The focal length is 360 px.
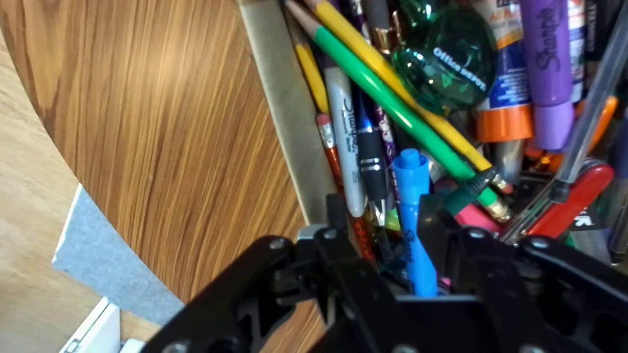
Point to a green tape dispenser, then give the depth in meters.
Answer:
(446, 59), 0.155 meters

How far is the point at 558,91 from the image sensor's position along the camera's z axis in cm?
16.1

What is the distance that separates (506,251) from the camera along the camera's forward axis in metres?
0.121

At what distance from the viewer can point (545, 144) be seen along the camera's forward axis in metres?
0.176

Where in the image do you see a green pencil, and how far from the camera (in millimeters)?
(393,102), 172 millimeters

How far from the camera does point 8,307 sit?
1.975m

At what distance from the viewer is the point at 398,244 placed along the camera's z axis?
0.221 meters

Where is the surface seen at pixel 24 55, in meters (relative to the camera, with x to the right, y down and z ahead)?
(-0.203, -0.086, 0.251)

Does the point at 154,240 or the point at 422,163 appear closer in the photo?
the point at 422,163

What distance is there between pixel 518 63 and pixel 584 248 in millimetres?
120

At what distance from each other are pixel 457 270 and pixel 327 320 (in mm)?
49

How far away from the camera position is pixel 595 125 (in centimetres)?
16.4

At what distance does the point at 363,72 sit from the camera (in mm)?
165

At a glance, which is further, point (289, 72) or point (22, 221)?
point (22, 221)

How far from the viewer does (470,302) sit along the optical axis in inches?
3.72

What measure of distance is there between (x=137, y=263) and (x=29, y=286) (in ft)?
4.563

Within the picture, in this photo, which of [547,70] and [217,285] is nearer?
[217,285]

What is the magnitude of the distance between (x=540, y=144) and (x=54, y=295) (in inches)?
92.92

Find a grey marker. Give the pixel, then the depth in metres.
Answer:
(345, 132), 0.186 metres

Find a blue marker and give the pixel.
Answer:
(410, 189)

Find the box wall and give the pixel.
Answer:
[287,105]

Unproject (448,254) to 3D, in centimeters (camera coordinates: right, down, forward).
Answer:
(4.9, 2.8, 13.4)
